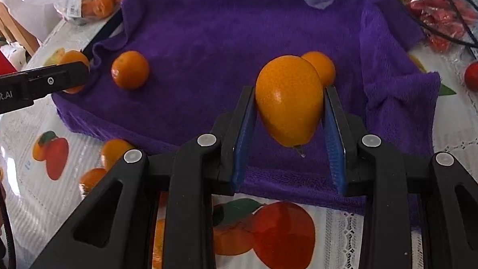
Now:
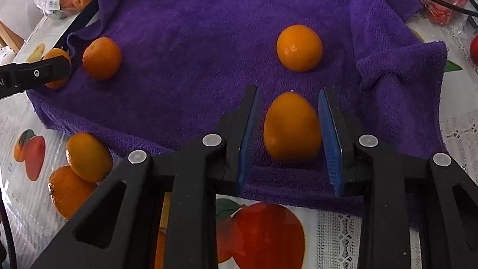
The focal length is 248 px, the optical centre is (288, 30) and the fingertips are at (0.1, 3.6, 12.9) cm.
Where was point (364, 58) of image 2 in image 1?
[371, 83]
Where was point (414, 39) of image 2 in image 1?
[414, 68]
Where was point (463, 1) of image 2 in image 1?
[461, 32]
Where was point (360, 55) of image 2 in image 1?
[367, 80]
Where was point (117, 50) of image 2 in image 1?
[145, 62]
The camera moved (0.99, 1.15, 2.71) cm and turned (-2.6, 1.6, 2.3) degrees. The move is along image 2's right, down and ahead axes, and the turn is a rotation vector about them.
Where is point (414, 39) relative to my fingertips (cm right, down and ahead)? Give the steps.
Same point in image 1: (414, 68)
Lens distortion: too large to triangulate
Depth by eye ≈ 14.8 cm
Right of the camera ≈ 8.2 cm
Down from the camera ≈ 0.5 cm
From the fingertips = (right, down, depth) - fingertips = (8.2, 0.5, 14.8) - (0.1, 3.6, 12.9) = (8.1, -3.1, 1.9) cm
Would closing now pinch that exact spot? no
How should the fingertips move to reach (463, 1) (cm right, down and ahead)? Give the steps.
Same point in image 1: (461, 32)
Lens distortion: too large to triangulate
Depth by eye ≈ 17.9 cm
Right of the camera ≈ 15.5 cm
Down from the camera ≈ -2.6 cm
From the fingertips = (right, down, depth) - fingertips = (15.5, -2.6, 17.9) - (0.1, 3.6, 12.9) = (15.4, -6.2, 5.0) cm
Would closing now pinch that exact spot? no
